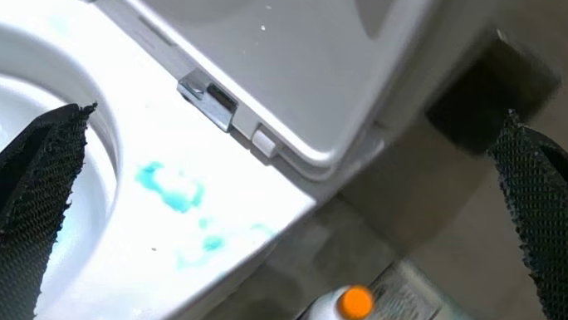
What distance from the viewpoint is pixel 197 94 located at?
416 mm

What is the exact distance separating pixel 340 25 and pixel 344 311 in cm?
32.7

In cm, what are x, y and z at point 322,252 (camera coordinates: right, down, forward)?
(6.4, 15.7, 91.8)

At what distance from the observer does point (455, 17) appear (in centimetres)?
31.1

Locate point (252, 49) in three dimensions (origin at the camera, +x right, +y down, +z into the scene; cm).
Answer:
(-2.1, -7.4, 35.9)

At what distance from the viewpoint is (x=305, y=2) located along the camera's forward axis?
31.5cm

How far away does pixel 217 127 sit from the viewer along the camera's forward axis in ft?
1.365

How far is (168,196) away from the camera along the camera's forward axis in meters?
0.375

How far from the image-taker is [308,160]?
372mm

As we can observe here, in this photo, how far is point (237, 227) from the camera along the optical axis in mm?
377

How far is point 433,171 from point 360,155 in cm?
41.1

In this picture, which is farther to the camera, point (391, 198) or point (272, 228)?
point (391, 198)

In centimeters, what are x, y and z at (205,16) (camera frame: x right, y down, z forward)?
(-5.5, -10.1, 36.9)

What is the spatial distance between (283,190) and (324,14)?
14.2 centimetres

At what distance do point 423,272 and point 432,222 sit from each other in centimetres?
11.8

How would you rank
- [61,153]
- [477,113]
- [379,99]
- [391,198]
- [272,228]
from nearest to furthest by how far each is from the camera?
[61,153] < [379,99] < [272,228] < [477,113] < [391,198]

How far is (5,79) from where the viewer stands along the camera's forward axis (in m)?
0.461

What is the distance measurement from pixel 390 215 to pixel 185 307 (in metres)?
0.588

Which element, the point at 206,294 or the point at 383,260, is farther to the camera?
the point at 383,260

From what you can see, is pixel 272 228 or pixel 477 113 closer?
pixel 272 228

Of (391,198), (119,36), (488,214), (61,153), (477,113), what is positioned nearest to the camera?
(61,153)

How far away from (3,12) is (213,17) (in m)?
0.194

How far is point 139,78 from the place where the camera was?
0.422 metres
